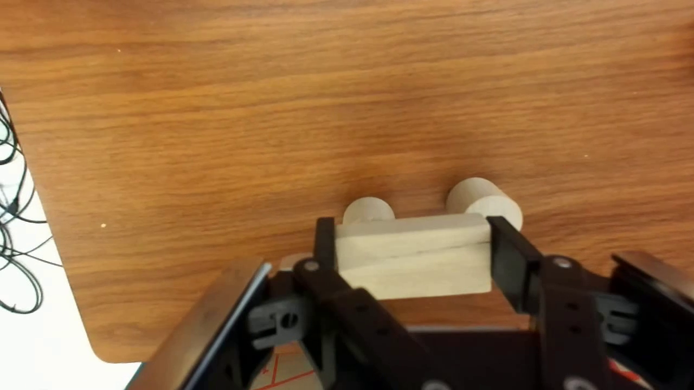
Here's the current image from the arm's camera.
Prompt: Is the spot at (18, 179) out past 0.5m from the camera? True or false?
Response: true

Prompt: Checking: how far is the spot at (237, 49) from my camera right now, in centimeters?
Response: Somewhere near 19.8cm.

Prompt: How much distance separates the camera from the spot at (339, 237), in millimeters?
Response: I'd say 155mm.

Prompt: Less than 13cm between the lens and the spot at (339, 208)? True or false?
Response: false

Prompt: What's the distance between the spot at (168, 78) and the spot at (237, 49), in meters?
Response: Estimated: 0.039m.

